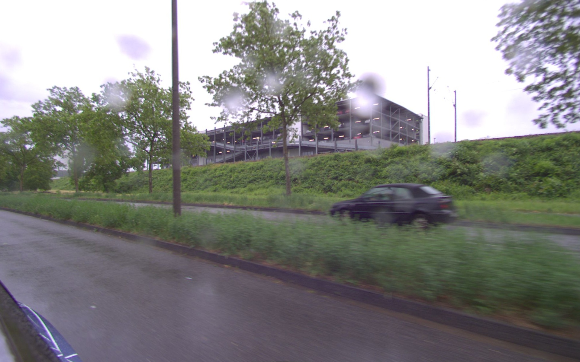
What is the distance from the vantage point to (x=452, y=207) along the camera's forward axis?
822cm

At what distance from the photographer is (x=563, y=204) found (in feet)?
48.6

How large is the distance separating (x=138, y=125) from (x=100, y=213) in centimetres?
2199

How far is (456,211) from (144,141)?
2723 cm

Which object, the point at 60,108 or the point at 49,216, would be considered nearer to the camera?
the point at 49,216

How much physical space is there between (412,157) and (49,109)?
40912mm

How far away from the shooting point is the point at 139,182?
228ft

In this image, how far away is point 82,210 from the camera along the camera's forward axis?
35.5ft

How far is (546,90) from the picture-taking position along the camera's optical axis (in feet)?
34.2

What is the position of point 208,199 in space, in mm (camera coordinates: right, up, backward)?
(-5094, -1284, -19892)

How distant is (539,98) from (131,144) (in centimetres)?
2898

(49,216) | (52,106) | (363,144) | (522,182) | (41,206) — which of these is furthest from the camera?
(363,144)

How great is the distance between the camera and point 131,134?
2686 cm

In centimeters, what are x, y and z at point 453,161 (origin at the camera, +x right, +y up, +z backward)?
(1439, 155, -2581)

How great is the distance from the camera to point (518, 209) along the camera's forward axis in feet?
34.0

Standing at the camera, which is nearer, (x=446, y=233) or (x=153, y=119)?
(x=446, y=233)

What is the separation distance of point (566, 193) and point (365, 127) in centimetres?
5497

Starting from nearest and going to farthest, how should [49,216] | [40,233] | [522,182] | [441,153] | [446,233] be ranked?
[446,233]
[40,233]
[49,216]
[522,182]
[441,153]

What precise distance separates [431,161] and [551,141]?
873cm

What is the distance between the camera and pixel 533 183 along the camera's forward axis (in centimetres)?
2014

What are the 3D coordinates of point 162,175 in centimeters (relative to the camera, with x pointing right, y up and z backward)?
(-2792, 91, -6815)

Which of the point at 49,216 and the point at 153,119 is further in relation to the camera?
the point at 153,119

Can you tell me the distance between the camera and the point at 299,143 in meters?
74.3
